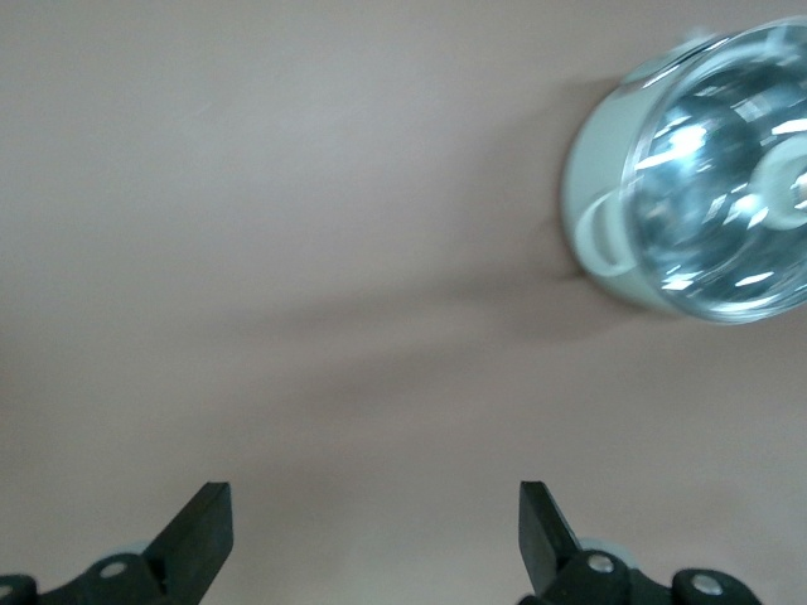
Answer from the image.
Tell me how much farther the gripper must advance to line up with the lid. About 0.296 m.
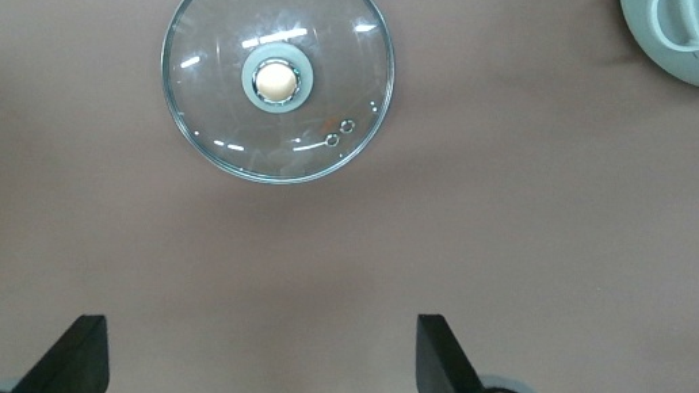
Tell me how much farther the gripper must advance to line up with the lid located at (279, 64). About 0.350 m.
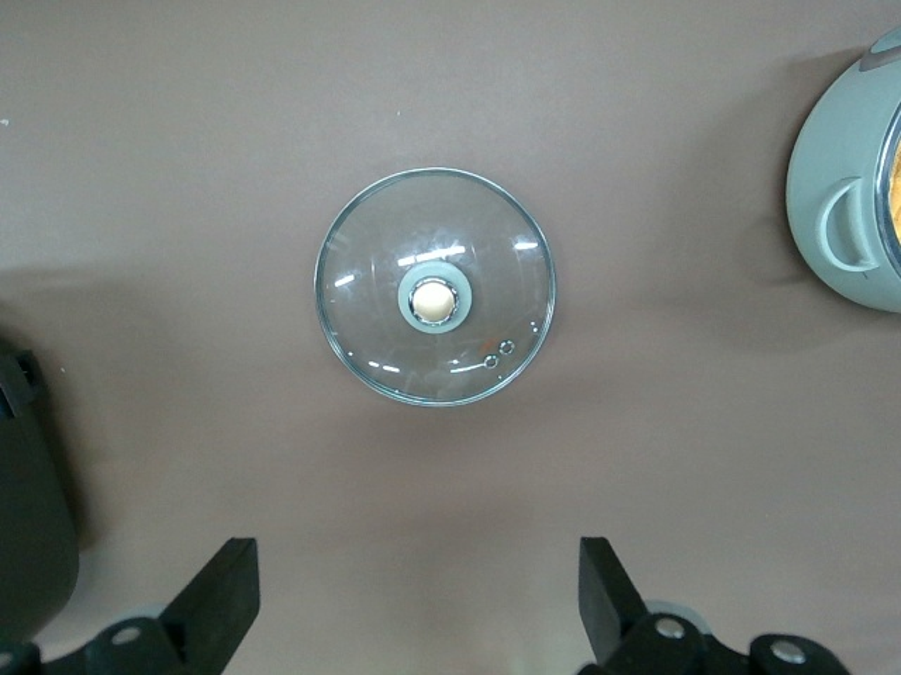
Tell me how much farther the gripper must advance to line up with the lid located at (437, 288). About 0.352 m.
